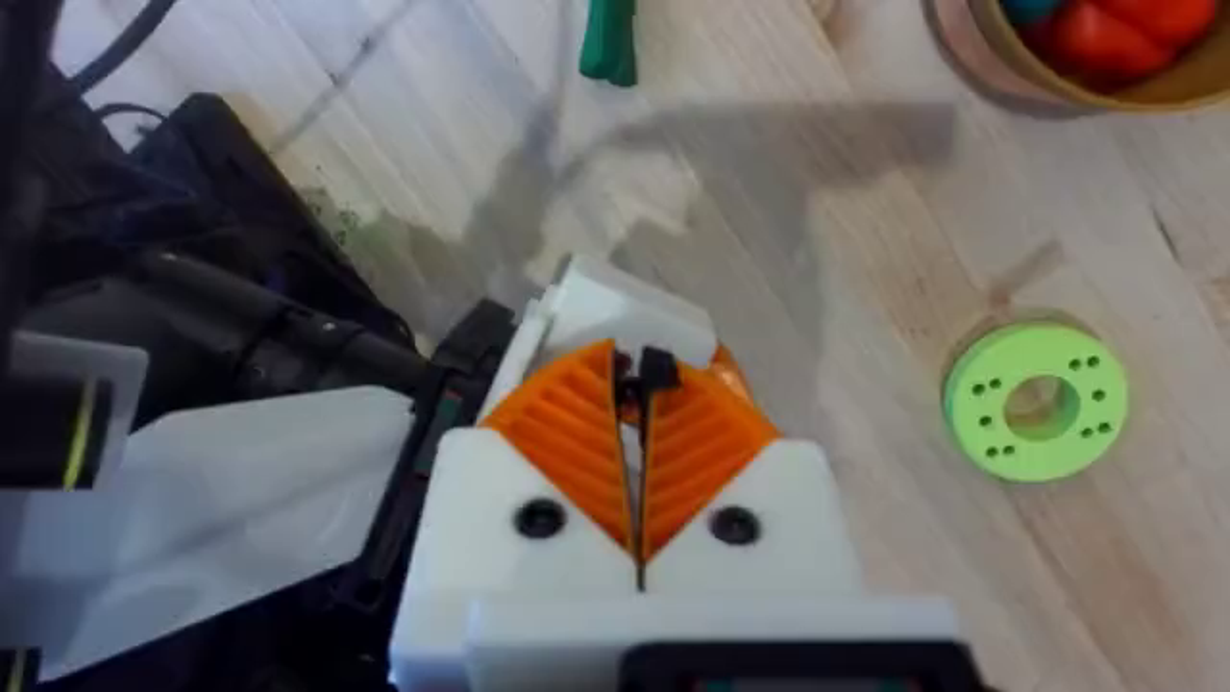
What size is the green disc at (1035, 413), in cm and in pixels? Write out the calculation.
Physical size ≈ 8.8 cm
Endpoints: (1035, 323), (1035, 481)
Size in the image = 481 - 323 = 158 px
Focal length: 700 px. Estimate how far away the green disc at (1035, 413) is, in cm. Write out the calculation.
Depth = focal length * physical size / size in the image = 700 * 8.8 / 158 = 39.0 cm
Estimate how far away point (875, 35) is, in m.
0.352
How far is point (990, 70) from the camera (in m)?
0.307
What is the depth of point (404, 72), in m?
0.382
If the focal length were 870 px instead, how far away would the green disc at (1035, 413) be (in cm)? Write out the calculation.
Depth = focal length * physical size / size in the image = 870 * 8.8 / 158 = 48.5 cm
